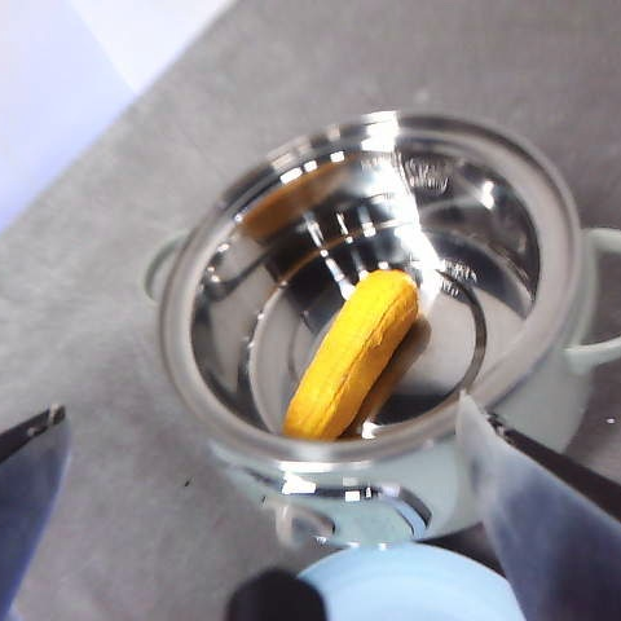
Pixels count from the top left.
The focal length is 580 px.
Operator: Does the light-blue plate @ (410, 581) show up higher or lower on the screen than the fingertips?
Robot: Lower.
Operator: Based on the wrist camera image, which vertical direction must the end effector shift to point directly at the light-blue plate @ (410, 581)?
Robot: Down.
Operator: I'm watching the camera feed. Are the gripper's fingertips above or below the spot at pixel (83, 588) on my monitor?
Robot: Above.
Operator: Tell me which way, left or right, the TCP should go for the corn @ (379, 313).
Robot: Right.
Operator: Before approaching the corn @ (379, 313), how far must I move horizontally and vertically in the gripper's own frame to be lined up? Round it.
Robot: Right: 7 centimeters, down: 6 centimeters.
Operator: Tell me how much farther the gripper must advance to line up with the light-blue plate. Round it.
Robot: ~14 centimeters.
